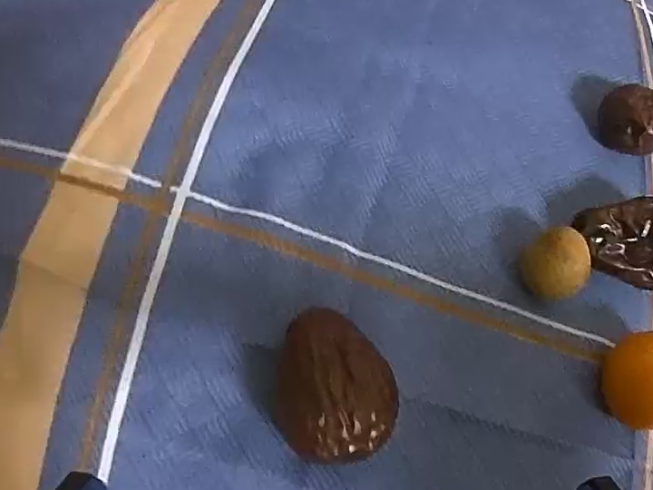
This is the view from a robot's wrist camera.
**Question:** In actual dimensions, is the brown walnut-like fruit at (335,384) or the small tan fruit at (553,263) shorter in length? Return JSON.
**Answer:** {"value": "small tan fruit"}

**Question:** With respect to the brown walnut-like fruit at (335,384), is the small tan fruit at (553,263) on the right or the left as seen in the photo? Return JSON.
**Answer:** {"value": "right"}

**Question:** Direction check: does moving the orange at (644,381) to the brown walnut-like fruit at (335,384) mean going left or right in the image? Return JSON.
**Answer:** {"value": "left"}

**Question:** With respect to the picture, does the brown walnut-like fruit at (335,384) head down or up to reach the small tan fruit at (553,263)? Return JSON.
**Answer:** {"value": "up"}

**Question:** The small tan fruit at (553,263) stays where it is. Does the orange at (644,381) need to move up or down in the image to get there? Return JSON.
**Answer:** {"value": "up"}

